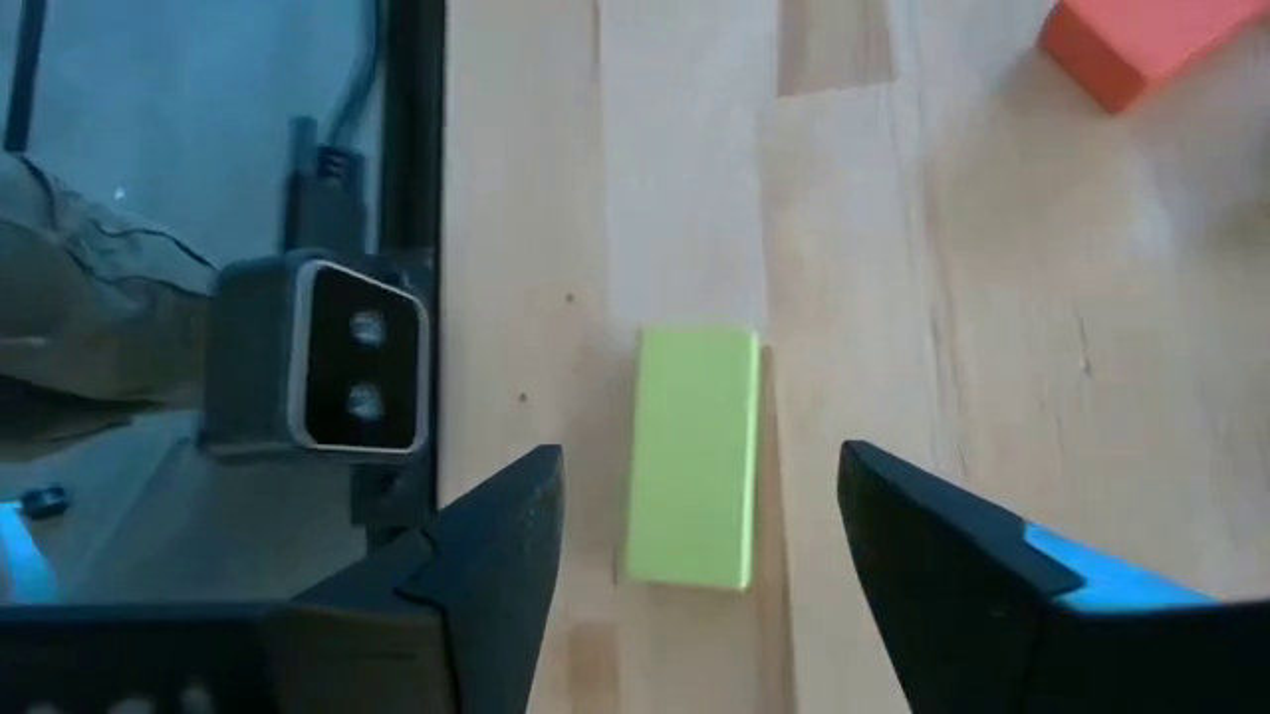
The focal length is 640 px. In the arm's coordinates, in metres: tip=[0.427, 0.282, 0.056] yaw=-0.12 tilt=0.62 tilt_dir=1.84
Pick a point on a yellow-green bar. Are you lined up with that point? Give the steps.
Yellow-green bar: pixel (695, 457)
Going straight down, the gripper lands at: (738, 476)
Offset right in the picture: about -0.010 m
Offset up in the picture: about 0.005 m
Picture right, in the arm's axes = (cos(yaw), sin(yaw)) = (cos(-0.12), sin(-0.12)) = (0.993, -0.120)
Picture up, in the arm's axes = (-sin(yaw), cos(yaw)) = (0.120, 0.993)
Move = offset right * picture right + offset up * picture up = -0.010 * (0.993, -0.120) + 0.005 * (0.120, 0.993) = (-0.009, 0.006) m
Target = tip + move = (0.427, 0.282) + (-0.009, 0.006) = (0.418, 0.288) m
Distance to move = sqrt((-0.009)^2 + 0.006^2) = 0.011 m
Lined up (within 0.02 m)? 0.011 < 0.02, so yes
